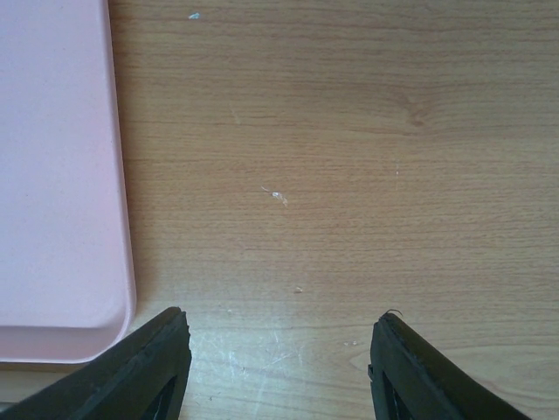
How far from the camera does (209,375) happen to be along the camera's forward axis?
17.8 cm

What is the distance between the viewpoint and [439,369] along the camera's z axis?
0.062m

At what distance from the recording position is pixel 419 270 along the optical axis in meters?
0.161

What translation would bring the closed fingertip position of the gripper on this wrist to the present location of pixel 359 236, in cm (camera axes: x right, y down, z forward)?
(3.6, -2.1, 6.4)

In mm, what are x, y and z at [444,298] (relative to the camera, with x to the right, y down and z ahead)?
(79, 43, 163)

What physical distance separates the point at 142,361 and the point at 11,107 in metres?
0.150

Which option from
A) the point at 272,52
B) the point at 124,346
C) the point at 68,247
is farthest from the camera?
the point at 68,247

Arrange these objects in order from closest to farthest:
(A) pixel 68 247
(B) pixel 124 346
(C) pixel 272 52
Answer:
(B) pixel 124 346 < (C) pixel 272 52 < (A) pixel 68 247

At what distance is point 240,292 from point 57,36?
0.140 metres

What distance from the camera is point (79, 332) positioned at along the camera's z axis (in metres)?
0.173

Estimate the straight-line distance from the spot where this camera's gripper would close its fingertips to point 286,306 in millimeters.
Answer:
74

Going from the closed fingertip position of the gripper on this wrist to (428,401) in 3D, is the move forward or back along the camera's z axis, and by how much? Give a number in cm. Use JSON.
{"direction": "back", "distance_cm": 3.6}

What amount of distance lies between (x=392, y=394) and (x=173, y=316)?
5.5cm

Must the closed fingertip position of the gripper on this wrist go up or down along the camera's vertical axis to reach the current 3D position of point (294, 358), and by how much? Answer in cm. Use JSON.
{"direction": "down", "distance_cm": 4.2}

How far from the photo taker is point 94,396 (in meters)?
0.051

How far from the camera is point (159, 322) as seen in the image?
0.079m

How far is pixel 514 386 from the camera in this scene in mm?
171

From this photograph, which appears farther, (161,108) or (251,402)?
(251,402)

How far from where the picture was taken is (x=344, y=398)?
17.7 cm

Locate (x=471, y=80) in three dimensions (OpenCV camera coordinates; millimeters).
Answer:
(80, -54, 143)

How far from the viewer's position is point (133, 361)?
2.45 inches

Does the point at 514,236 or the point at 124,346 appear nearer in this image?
the point at 124,346

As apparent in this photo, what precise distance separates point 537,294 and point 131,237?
0.196 metres

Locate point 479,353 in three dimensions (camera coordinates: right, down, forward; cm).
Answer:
(9.9, 7.1, 16.8)

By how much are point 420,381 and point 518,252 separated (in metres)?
0.127

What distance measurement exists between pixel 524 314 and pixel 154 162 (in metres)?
0.190

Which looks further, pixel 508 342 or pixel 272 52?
pixel 508 342
